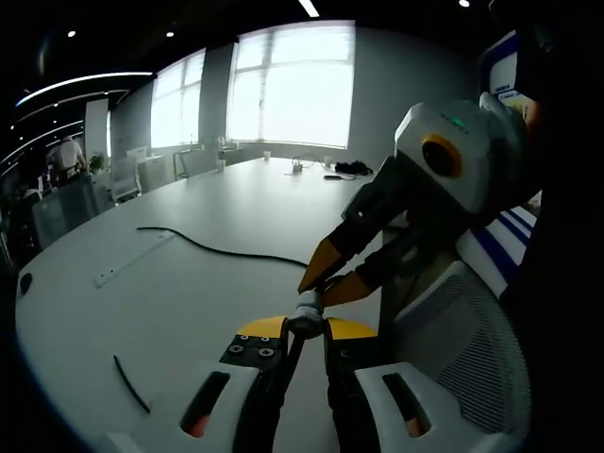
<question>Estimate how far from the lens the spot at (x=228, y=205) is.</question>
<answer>747 mm</answer>
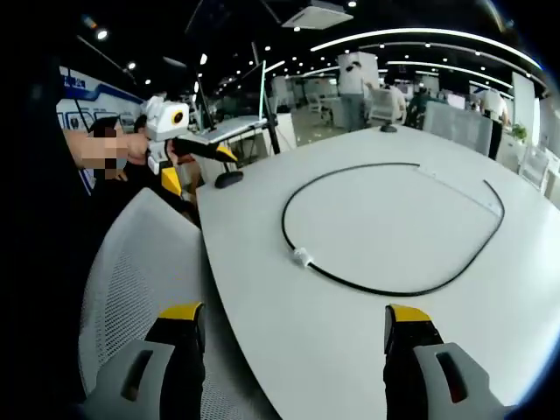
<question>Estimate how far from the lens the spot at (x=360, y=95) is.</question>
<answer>2782 mm</answer>
